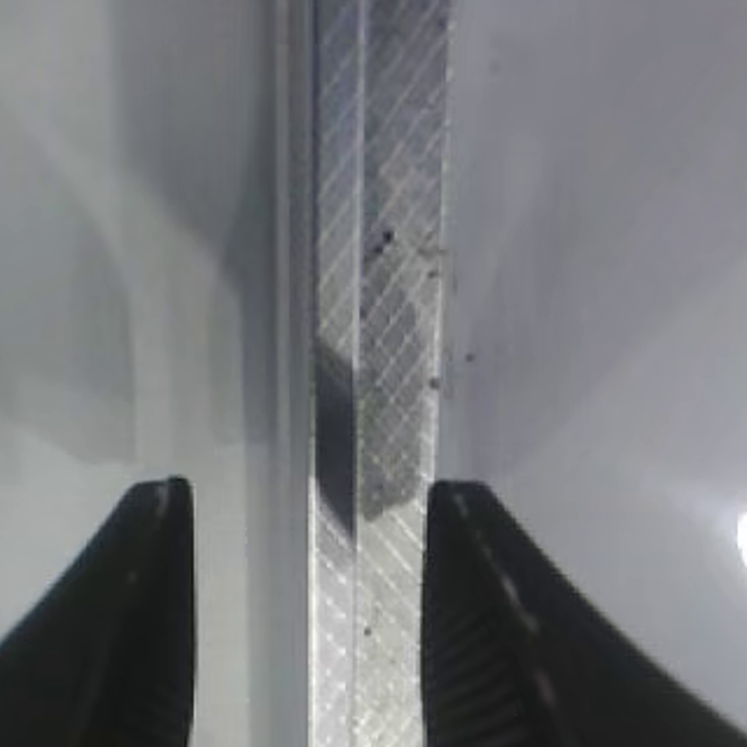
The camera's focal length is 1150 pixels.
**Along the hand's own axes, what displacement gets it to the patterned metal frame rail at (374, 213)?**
Right by 0.7 centimetres / up by 3.3 centimetres / forward by 2.0 centimetres

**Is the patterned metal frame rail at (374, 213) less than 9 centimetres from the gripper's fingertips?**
Yep

